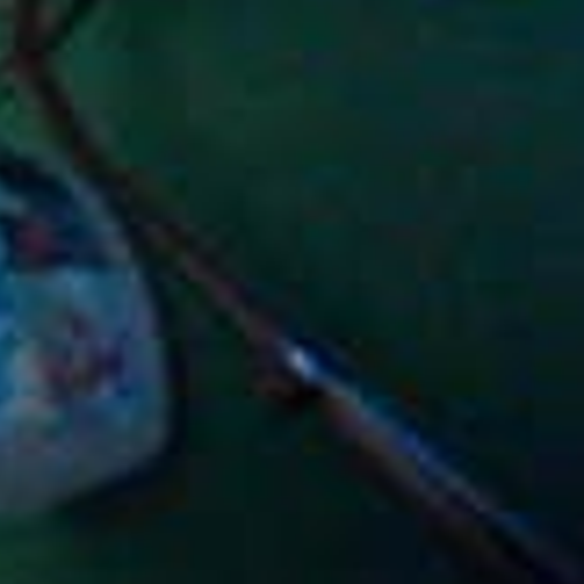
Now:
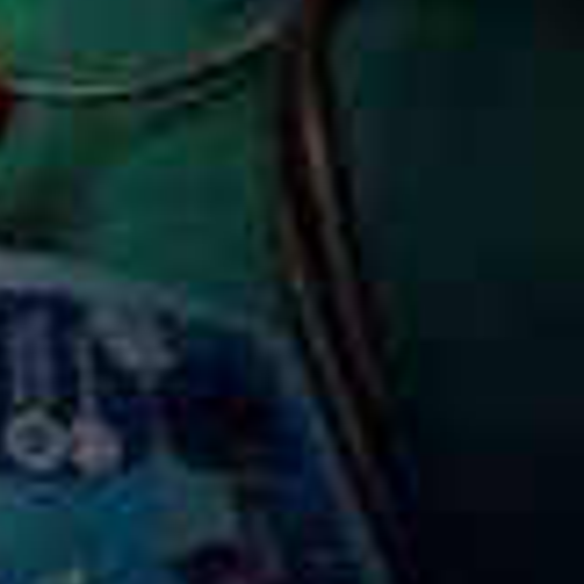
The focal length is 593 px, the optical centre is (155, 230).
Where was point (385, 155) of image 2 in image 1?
[114, 61]
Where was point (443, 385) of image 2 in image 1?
[154, 156]
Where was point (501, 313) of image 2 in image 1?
[175, 106]
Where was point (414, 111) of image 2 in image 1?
[127, 34]
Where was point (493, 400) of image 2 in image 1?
[178, 148]
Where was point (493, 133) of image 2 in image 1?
[164, 26]
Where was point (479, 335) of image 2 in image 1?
[167, 122]
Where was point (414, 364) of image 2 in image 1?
[139, 155]
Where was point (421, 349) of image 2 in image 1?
[141, 145]
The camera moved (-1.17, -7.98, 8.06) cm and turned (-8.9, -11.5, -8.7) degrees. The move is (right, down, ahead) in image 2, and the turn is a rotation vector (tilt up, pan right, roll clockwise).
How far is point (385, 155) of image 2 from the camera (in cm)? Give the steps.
Match in image 1: (114, 61)
Lens distortion: too large to triangulate
Estimated depth ~ 12.6 cm
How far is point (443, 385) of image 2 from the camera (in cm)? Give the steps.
Match in image 1: (154, 156)
Lens distortion: too large to triangulate
Estimated depth ~ 10.2 cm
